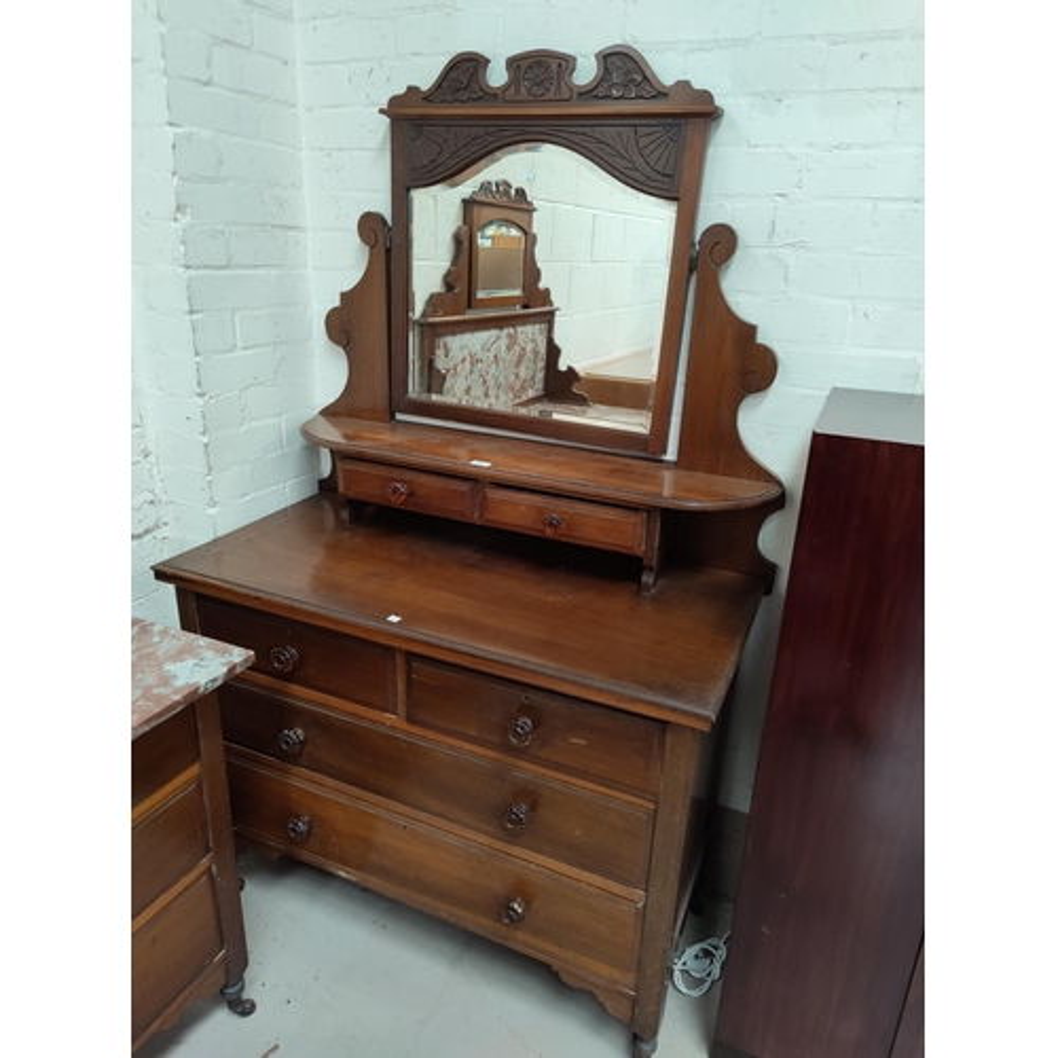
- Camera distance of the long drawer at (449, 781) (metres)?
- 1.862 m from the camera.
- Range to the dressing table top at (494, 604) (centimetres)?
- That's 186.6 cm.
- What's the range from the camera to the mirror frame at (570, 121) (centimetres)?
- Somewhere near 189.2 cm.
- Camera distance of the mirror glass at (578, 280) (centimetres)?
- Around 197.5 cm.
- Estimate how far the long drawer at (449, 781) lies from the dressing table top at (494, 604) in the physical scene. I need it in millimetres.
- roughly 338 mm
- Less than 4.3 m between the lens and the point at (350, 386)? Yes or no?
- yes
